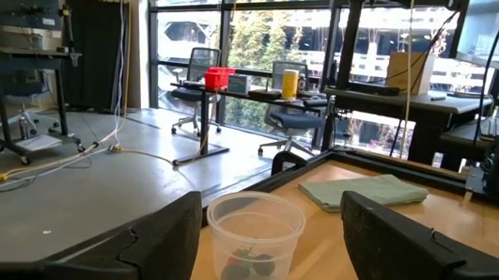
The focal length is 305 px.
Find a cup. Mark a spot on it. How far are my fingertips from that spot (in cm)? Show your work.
Where the fingertips would meet: pixel (273, 207), depth ≈ 11.0 cm
Cup: pixel (254, 240), depth ≈ 28.6 cm
Forward = object depth − fingertip depth = 28.6 − 11.0 = 17.6 cm
Right of the fingertips ≈ -0.1 cm
Down from the fingertips ≈ 6.3 cm
Total distance = √(forward² + right² + down²) = √(17.6² + (-0.1)² + 6.3²) = 18.7 cm
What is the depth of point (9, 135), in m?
2.85
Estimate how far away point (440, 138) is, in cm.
92.3
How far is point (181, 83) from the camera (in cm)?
276.0
